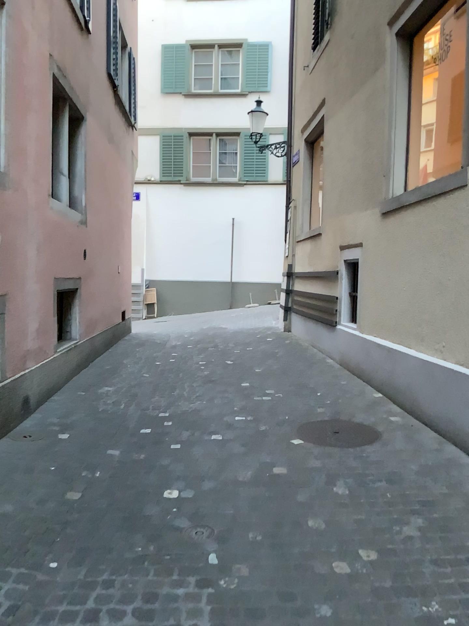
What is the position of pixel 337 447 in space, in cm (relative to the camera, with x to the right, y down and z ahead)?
(79, 107, 394)

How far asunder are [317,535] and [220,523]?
531 mm

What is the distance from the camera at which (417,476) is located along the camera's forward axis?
3396mm

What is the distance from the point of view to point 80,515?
290 cm

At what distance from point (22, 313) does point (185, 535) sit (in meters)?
2.46

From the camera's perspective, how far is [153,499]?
3.13 m

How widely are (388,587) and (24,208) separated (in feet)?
12.2

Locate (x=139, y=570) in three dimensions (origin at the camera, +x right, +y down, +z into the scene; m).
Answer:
(-0.44, 1.22, 2.41)

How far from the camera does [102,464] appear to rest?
363 centimetres

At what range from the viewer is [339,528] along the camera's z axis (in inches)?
109

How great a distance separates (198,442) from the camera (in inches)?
162

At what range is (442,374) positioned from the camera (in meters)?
4.33

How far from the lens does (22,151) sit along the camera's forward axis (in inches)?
168

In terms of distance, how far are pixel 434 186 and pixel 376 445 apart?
2263 millimetres

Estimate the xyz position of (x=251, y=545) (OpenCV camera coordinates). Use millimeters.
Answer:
(91, 1206, 2621)

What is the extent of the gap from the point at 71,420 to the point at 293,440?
1939 millimetres

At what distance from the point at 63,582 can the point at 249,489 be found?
1.28 meters

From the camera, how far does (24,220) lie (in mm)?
4281
